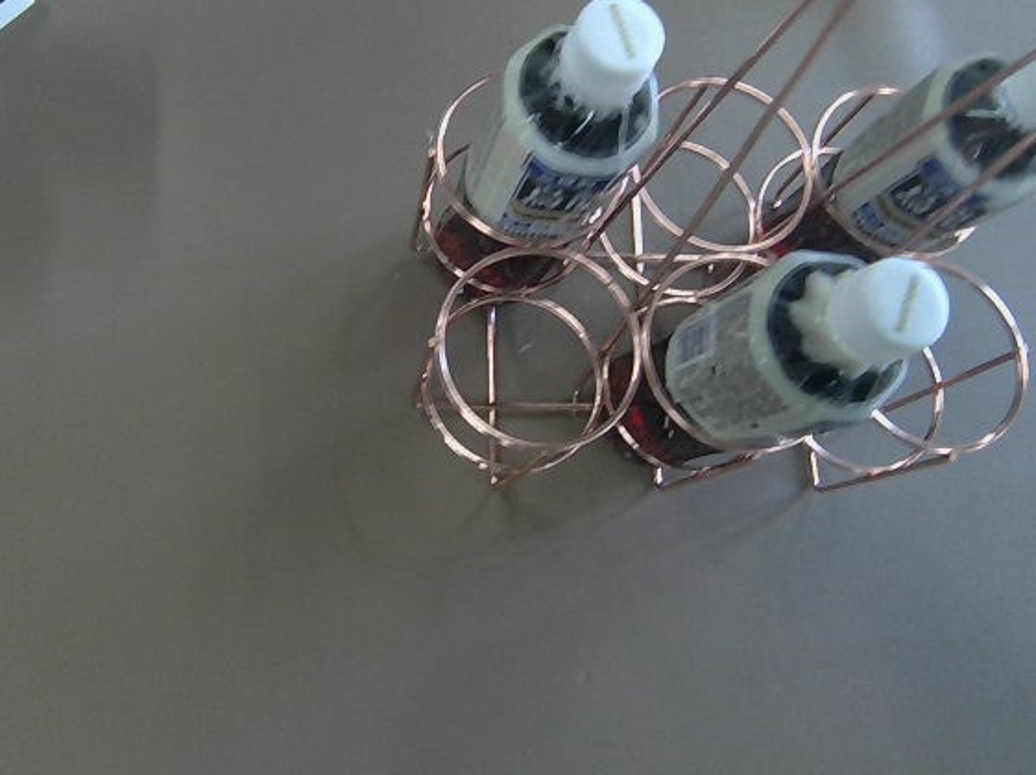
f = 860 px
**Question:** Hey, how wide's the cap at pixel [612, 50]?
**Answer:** About 3.3 centimetres

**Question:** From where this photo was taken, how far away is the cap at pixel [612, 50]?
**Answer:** About 30.2 centimetres

